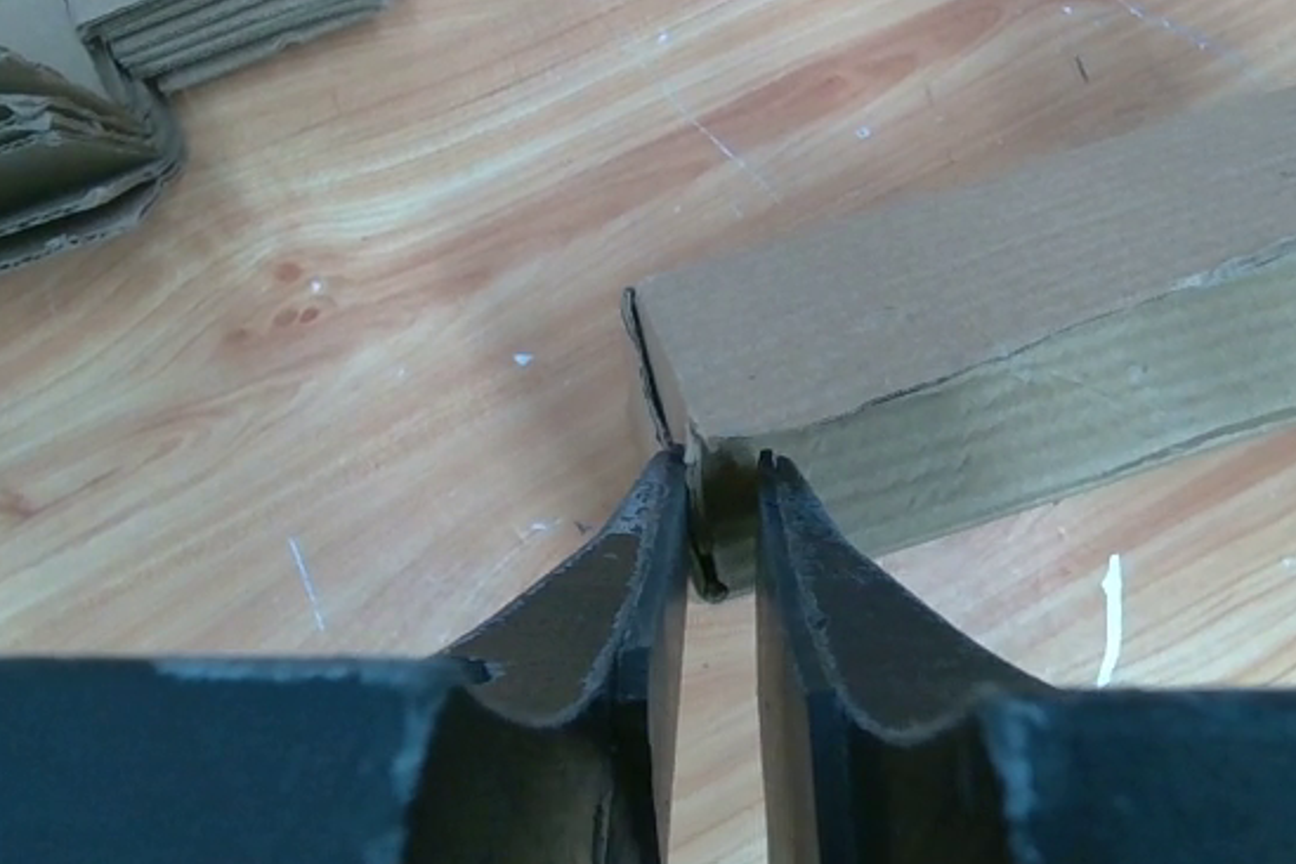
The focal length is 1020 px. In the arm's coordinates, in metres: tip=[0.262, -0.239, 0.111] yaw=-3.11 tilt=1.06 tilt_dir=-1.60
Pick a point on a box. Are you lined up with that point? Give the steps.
Box: at (1101, 357)
Going straight down, the gripper lands at: (675, 497)
Gap right in the picture ~ 0.060 m
Gap up in the picture ~ 0.019 m
Picture right, in the arm's axes = (cos(yaw), sin(yaw)) = (cos(-3.11), sin(-3.11)) = (-1.000, -0.032)
Picture up, in the arm's axes = (-sin(yaw), cos(yaw)) = (0.032, -1.000)
Move = gap right * picture right + gap up * picture up = 0.060 * (-1.000, -0.032) + 0.019 * (0.032, -1.000) = (-0.059, -0.021) m
Goal = tip + move = (0.262, -0.239) + (-0.059, -0.021) = (0.203, -0.260) m
Distance to move = sqrt((-0.059)**2 + (-0.021)**2) = 0.063 m
Lined up (within 0.02 m)? 0.063 >= 0.02, so no
